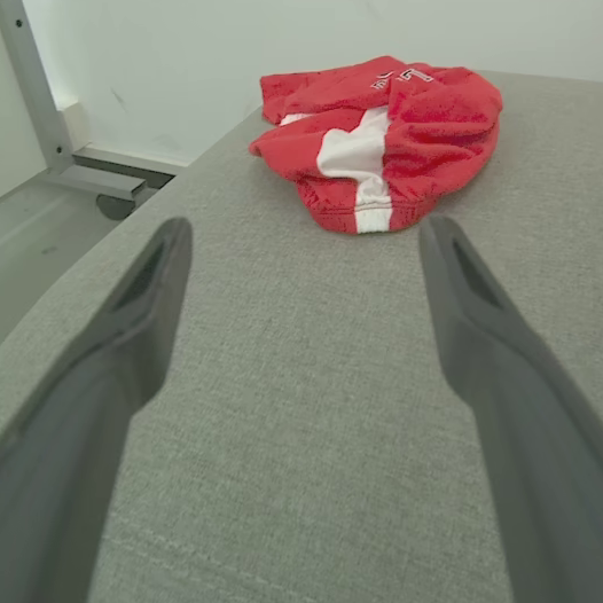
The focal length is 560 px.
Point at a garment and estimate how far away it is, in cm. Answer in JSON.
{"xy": [382, 141], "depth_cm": 31.1}
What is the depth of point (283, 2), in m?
0.759
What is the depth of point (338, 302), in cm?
28.4
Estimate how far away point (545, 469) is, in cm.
6.4
